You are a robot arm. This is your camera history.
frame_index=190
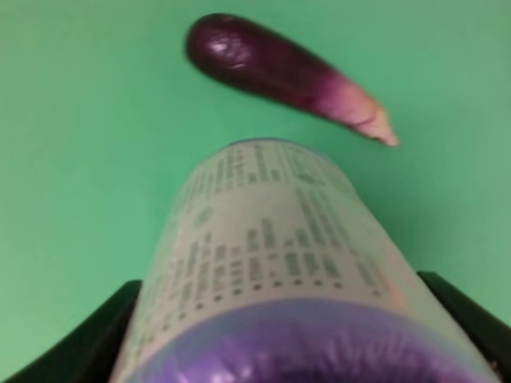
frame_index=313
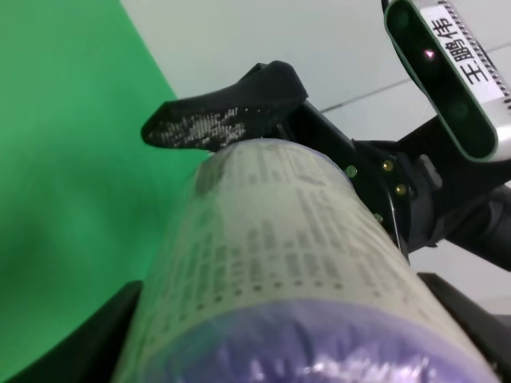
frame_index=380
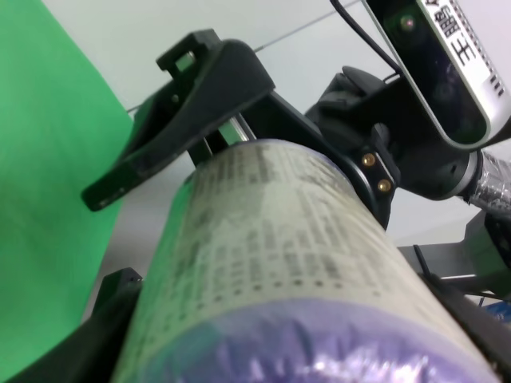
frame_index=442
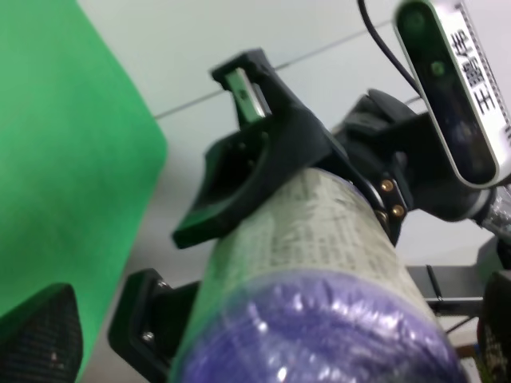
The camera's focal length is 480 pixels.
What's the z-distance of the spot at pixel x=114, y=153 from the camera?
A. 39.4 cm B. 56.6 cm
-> B
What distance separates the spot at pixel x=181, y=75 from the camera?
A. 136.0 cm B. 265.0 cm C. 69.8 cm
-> C
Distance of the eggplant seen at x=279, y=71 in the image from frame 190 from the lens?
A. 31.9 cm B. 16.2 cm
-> A
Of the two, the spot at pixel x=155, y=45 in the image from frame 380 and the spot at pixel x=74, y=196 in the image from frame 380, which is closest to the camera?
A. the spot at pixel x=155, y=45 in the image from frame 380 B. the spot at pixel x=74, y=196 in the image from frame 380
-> B
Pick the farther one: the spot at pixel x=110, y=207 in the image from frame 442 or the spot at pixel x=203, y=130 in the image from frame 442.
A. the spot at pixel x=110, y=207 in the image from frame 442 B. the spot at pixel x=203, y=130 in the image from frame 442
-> B
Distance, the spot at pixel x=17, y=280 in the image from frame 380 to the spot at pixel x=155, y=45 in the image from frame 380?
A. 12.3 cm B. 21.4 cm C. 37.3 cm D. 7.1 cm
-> C
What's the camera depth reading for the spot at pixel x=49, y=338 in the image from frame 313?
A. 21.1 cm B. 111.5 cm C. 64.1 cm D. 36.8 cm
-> D
